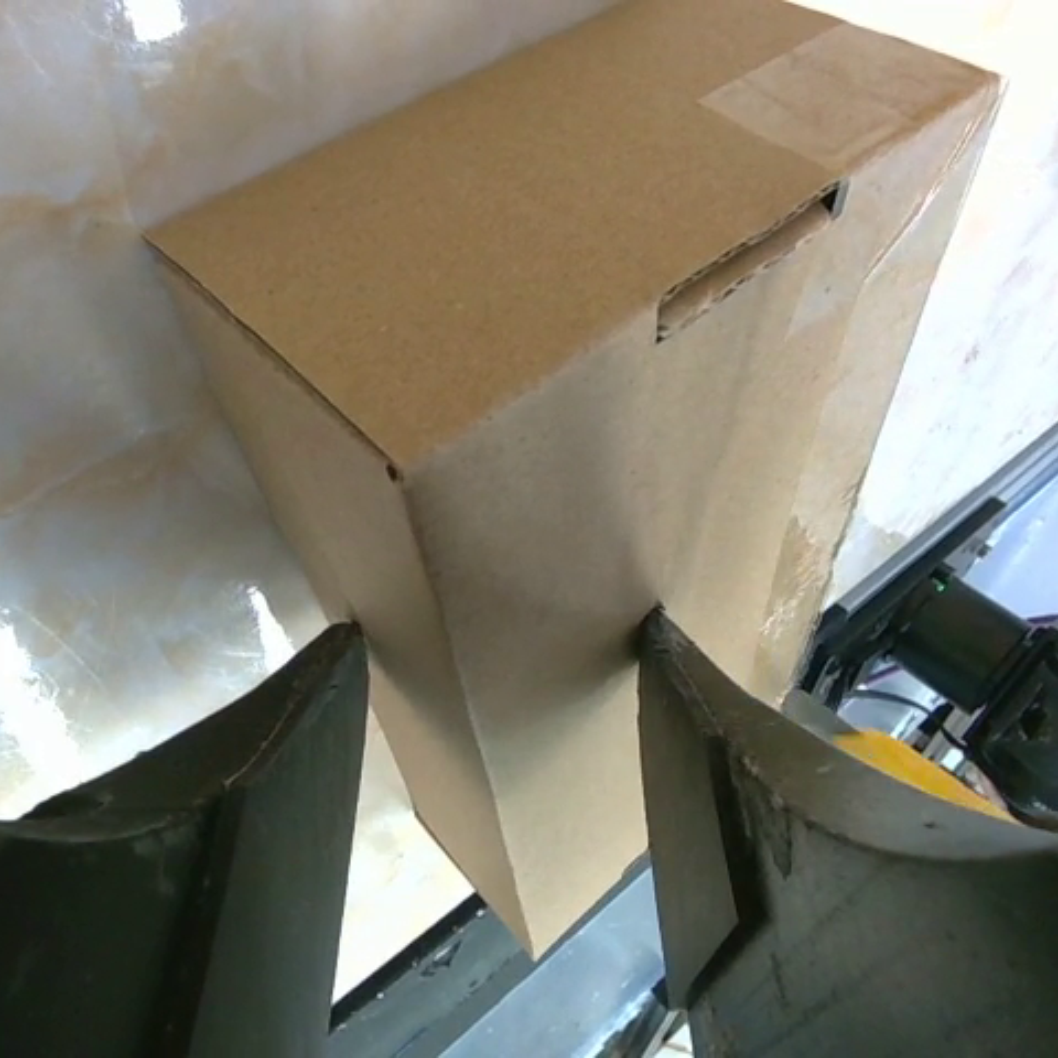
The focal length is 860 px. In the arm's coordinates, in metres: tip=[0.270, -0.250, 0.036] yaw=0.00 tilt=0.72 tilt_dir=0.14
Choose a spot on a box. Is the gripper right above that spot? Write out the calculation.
Box: pixel (613, 353)
Where the gripper would land: (497, 641)
Gap right in the image ≈ -0.006 m, after correcting for the viewing angle (in raw pixels, the point is right of the landing spot)
Gap up in the image ≈ 0.073 m
Image right, in the arm's axes = (cos(yaw), sin(yaw)) = (cos(0.00), sin(0.00)) = (1.000, 0.000)
Image up, in the arm's axes = (-sin(yaw), cos(yaw)) = (0.000, 1.000)
Move = gap right · image right + gap up · image up = -0.006 · (1.000, 0.000) + 0.073 · (0.000, 1.000) = (-0.006, 0.073) m
Goal = tip + move = (0.270, -0.250) + (-0.006, 0.073) = (0.264, -0.177) m
Length of the move = √((-0.006)² + 0.073²) = 0.073 m
Lined up (within 0.02 m)? 0.073 ≥ 0.02, so no
